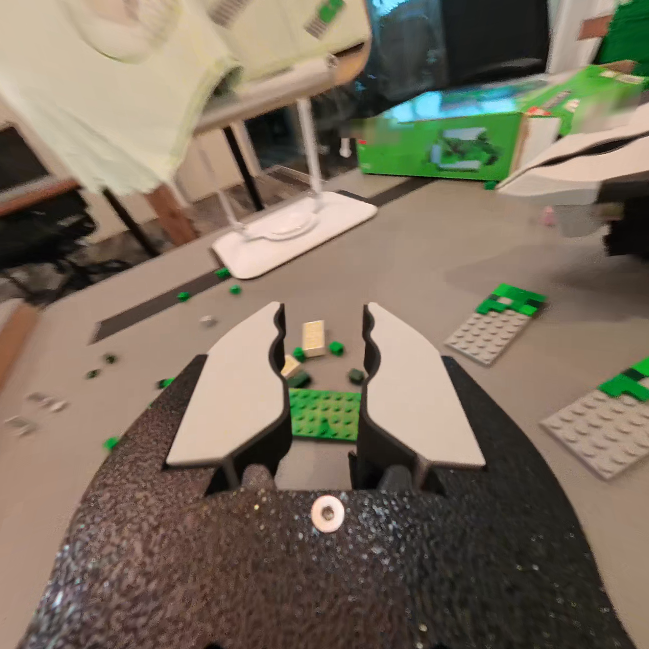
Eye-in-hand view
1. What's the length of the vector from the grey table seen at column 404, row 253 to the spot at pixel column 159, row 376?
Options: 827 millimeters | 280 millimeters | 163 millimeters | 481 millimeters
280 millimeters
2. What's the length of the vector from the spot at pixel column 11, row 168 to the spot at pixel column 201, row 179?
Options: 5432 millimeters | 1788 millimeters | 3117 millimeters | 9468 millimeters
1788 millimeters
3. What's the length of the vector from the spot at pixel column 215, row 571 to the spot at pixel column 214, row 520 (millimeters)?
8 millimeters
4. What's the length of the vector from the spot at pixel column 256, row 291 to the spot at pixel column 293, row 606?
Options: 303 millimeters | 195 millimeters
303 millimeters
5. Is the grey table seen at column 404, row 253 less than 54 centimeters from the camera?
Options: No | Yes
Yes
